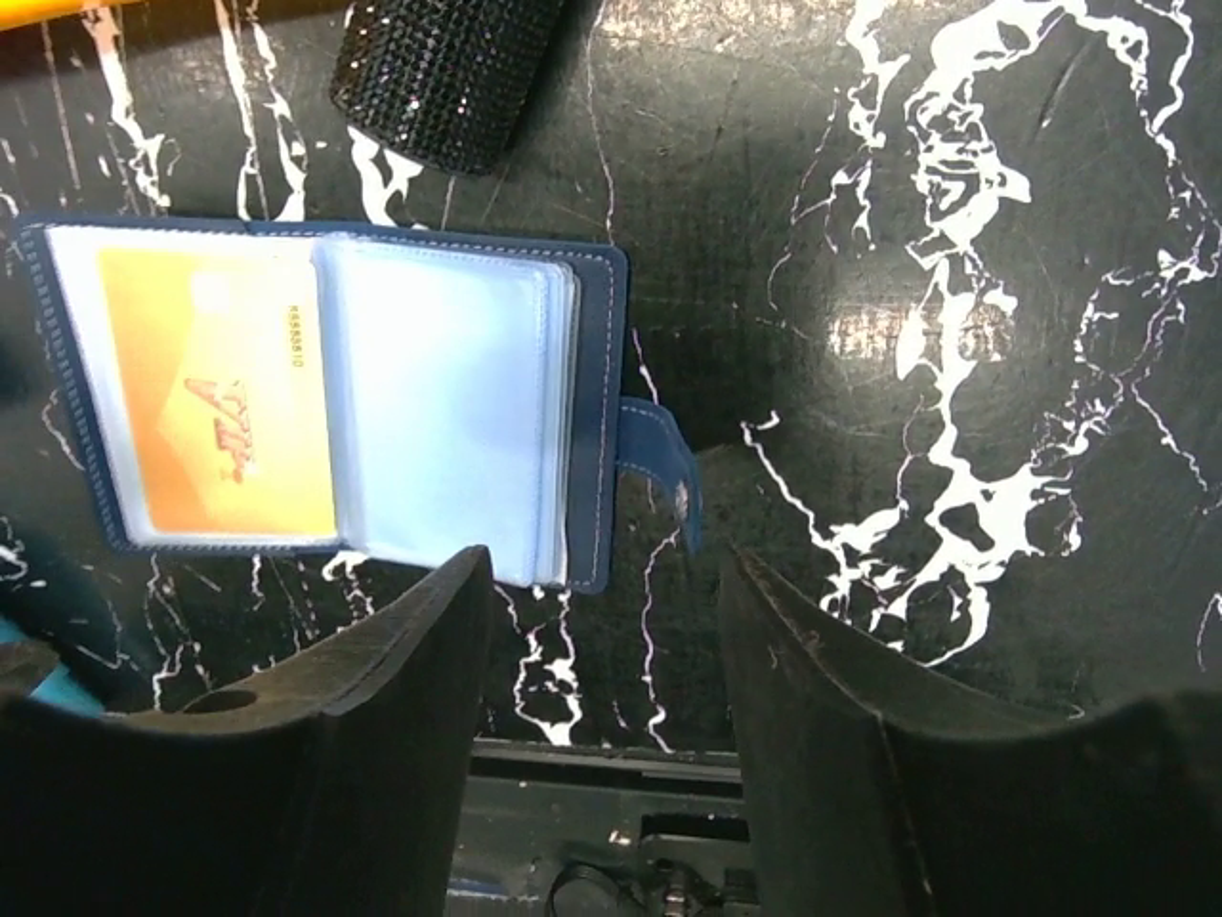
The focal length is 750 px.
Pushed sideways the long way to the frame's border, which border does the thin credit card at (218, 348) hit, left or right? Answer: right
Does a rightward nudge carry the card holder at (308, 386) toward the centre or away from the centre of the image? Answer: toward the centre
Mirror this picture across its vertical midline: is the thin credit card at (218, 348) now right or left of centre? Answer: right
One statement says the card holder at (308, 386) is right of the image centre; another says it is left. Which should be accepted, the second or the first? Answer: the second
